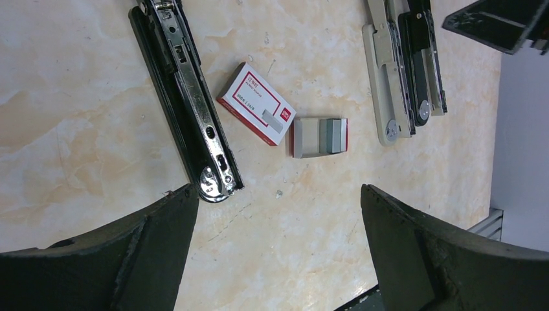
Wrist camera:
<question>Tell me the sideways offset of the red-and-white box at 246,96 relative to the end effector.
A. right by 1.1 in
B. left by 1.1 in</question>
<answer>B. left by 1.1 in</answer>
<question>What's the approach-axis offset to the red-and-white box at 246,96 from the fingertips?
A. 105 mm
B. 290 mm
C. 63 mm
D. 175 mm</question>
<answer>A. 105 mm</answer>
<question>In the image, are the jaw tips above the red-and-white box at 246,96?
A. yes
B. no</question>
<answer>B. no</answer>
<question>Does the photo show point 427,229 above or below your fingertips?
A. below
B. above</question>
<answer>A. below</answer>
